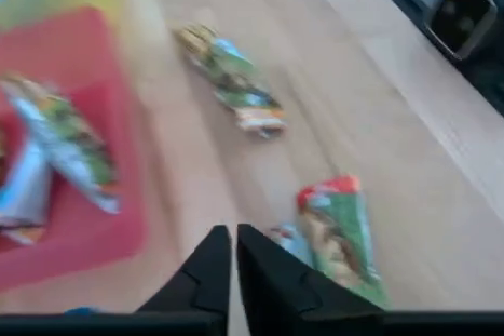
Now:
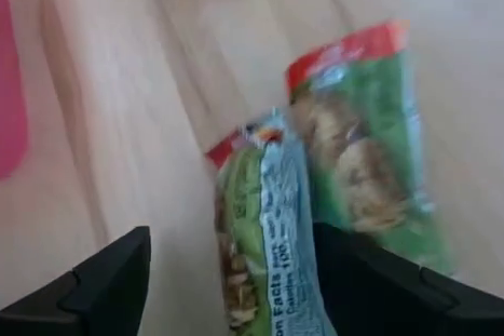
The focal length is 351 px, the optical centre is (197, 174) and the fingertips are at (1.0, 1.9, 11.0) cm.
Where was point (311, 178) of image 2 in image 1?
[312, 256]
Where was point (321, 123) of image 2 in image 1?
[315, 227]
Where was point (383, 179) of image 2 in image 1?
[350, 259]
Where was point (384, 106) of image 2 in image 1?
[349, 220]
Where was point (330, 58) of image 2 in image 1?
[319, 194]
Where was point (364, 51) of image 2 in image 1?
[338, 192]
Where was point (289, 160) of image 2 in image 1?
[294, 248]
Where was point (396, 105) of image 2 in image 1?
[355, 220]
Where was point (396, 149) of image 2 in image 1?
[357, 244]
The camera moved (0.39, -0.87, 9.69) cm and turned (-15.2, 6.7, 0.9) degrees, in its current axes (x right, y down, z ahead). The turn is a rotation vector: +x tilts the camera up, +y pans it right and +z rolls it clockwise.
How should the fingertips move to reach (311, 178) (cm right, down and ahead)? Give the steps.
Same point in image 1: (312, 256)
Lens distortion: small
Without the rotation = (312, 256) rotated by (15.2, -6.7, -0.9) degrees = (266, 159)
Shift in x = 266 − 311 = -45 px
Pixels from centre = 266 − 197 = 69 px
Depth = (focal length × move right − pixels from centre × move ahead) / shift = (351 × 0.39 − 69 × 9.69) / (-45) = (136.89 − 668.61) / (-45) = -531.72 / (-45) = 11.8 cm
Right of the camera = (x − centre x) × depth / focal length = (311 − 197) × 11.8 / 351 = 3.8 cm
Down from the camera = (y − centre y) × depth / focal length = (178 − 174) × 11.8 / 351 = 0.1 cm
From the fingertips = (right, down, depth) − fingertips = (3.8, 0.1, 11.8) − (1.0, 1.9, 11.0) = (2.8, -1.8, 0.8) cm
Between the fingers? maybe
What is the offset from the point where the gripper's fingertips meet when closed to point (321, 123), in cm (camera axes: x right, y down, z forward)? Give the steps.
Same point in image 1: (315, 227)
Lens distortion: small
Without the rotation = (315, 227) rotated by (15.2, -6.7, -0.9) degrees = (270, 132)
Shift in x = 270 − 321 = -51 px
Pixels from centre = 270 − 197 = 73 px
Depth = (focal length × move right − pixels from centre × move ahead) / shift = (351 × 0.39 − 73 × 9.69) / (-51) = (136.89 − 707.37) / (-51) = -570.48 / (-51) = 11.2 cm
Right of the camera = (x − centre x) × depth / focal length = (321 − 197) × 11.2 / 351 = 4.0 cm
Down from the camera = (y − centre y) × depth / focal length = (123 − 174) × 11.2 / 351 = -1.6 cm
From the fingertips = (right, down, depth) − fingertips = (4.0, -1.6, 11.2) − (1.0, 1.9, 11.0) = (3.0, -3.5, 0.2) cm
Between the fingers? no
